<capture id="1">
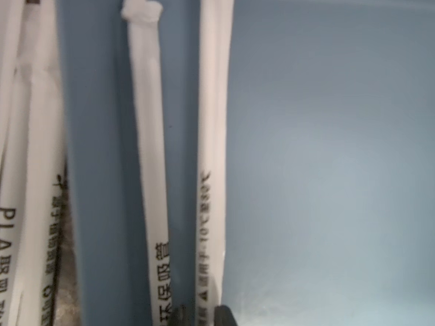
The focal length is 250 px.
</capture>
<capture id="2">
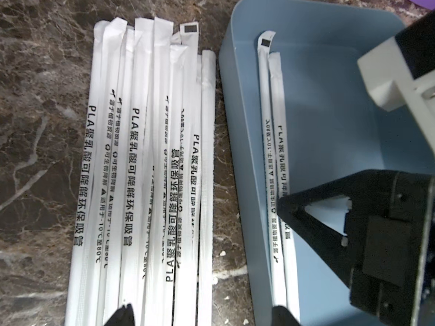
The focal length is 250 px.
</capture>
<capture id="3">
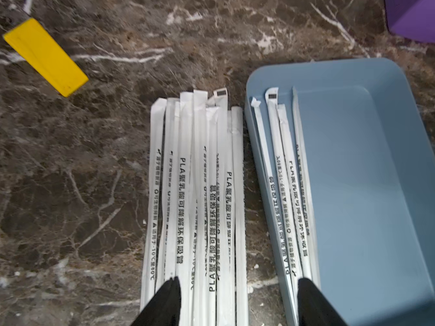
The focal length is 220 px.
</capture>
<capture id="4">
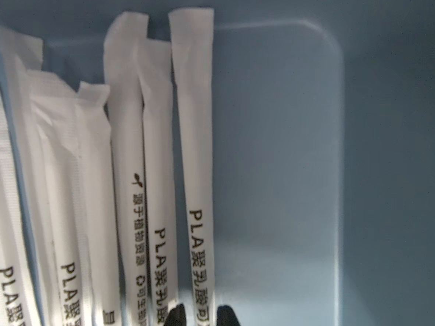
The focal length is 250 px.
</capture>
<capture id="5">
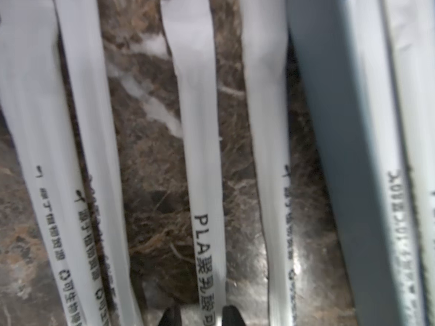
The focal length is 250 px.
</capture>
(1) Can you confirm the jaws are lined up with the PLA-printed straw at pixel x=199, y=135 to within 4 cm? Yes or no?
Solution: no
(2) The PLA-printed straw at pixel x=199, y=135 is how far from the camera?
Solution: approximately 8.5 cm
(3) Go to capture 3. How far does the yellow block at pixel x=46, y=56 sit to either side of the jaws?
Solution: 17.3 cm left
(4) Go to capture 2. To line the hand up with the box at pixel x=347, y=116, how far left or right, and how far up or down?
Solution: 14.9 cm right; 2.8 cm up
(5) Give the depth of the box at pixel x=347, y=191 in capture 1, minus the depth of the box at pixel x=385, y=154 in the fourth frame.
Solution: 2.0 cm
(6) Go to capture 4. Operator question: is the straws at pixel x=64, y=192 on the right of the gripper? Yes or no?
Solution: no
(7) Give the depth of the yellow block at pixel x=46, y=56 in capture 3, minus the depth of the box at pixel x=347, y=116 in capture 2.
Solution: -4.4 cm
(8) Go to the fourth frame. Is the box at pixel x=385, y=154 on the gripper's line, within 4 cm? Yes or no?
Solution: no
